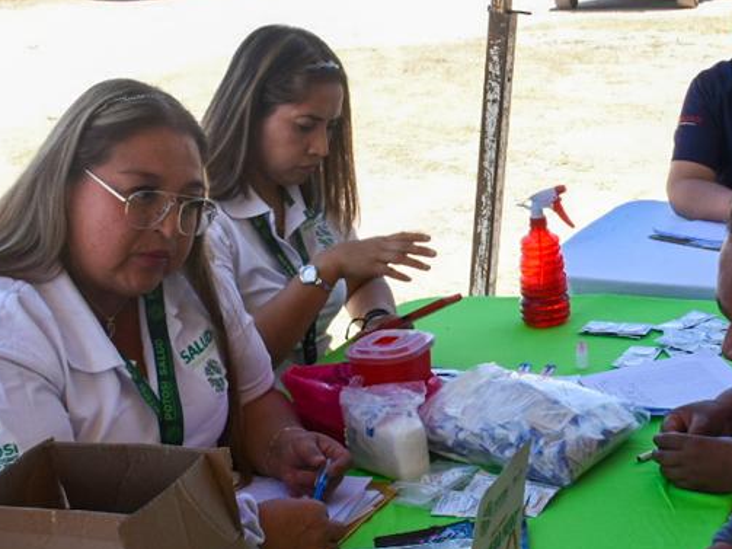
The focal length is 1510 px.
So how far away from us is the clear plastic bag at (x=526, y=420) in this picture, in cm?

190.2 cm

